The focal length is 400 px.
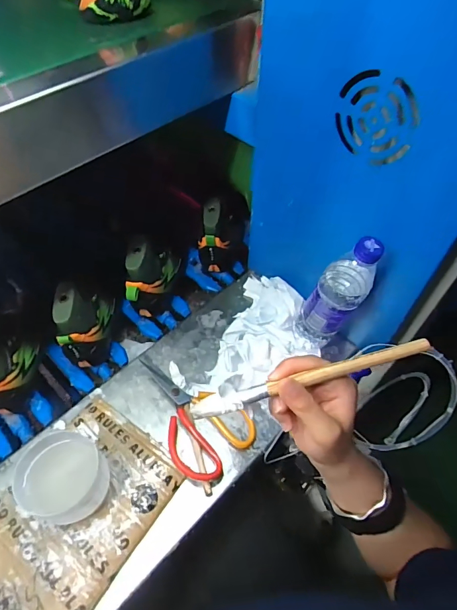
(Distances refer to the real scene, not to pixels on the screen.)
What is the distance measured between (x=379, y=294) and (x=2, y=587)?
580 millimetres

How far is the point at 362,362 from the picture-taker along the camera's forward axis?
308 millimetres

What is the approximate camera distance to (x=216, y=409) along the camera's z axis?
31.4cm

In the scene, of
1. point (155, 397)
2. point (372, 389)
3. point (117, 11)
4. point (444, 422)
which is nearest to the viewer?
point (117, 11)

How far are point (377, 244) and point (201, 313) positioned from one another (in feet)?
1.114

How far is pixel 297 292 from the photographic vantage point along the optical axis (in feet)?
2.176

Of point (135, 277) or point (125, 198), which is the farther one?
point (125, 198)

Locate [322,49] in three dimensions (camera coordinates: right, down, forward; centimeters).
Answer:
(9.5, -25.9, 40.2)

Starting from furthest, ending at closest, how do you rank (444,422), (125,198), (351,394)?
(125,198)
(444,422)
(351,394)

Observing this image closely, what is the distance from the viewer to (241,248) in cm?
79.8

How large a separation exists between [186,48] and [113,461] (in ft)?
1.823

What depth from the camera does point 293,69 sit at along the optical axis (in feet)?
1.434

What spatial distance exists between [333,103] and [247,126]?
0.140m

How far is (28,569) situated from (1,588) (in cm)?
3.0

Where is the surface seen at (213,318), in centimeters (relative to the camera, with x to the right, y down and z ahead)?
(-2.6, 2.4, 68.6)

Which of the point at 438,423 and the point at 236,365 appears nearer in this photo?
the point at 438,423

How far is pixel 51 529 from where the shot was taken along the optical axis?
1.571 feet

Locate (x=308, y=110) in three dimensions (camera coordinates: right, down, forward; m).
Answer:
(0.092, -0.224, 0.457)

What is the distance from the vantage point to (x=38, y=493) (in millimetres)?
451

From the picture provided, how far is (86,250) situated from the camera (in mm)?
797

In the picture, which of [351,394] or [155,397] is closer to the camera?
[351,394]

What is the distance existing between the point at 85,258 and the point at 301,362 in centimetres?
60.8

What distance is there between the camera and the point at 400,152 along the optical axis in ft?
1.328
